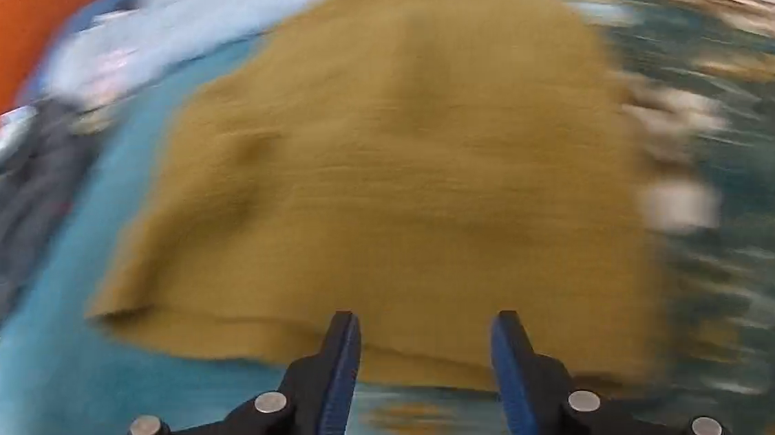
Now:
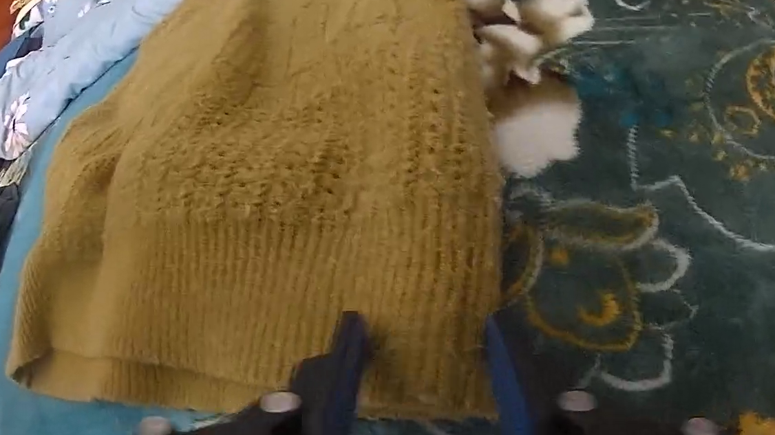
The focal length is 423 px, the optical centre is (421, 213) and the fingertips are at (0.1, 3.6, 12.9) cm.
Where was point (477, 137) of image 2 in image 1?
[631, 195]
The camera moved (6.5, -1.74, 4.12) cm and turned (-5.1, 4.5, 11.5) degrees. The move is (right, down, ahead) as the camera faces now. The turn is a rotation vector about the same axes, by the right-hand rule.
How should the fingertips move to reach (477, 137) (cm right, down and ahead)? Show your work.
Match in image 1: (631, 195)
Lens distortion: too large to triangulate
Depth ≈ 14.6 cm
Right of the camera = (x − centre x) × depth / focal length = (477 − 421) × 14.6 / 423 = 1.9 cm
Down from the camera = (y − centre y) × depth / focal length = (137 − 213) × 14.6 / 423 = -2.6 cm
From the fingertips = (right, down, depth) − fingertips = (1.9, -2.6, 14.6) − (0.1, 3.6, 12.9) = (1.8, -6.2, 1.7) cm
Between the fingers? no
